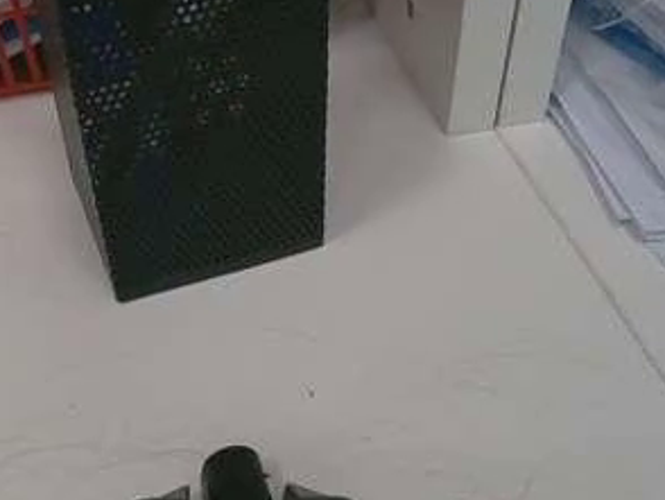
Where along the depth axis is the spot at pixel 35,96, counting from the camera? Roughly is fine. Answer: About 37cm from the camera.
So how far away from us is the spot at pixel 605,419 in this picture? Roughly is fine. Answer: It's 25cm away.
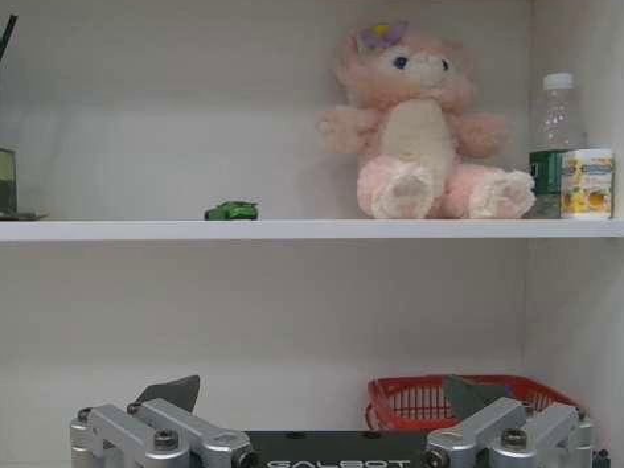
Where along the depth axis is the spot at pixel 611,353, counting from the camera? Roughly is fine. Answer: About 60cm from the camera.
So how far away from us is the toy car at 230,210 in this picture? Roughly is fine. Answer: It's 60cm away.
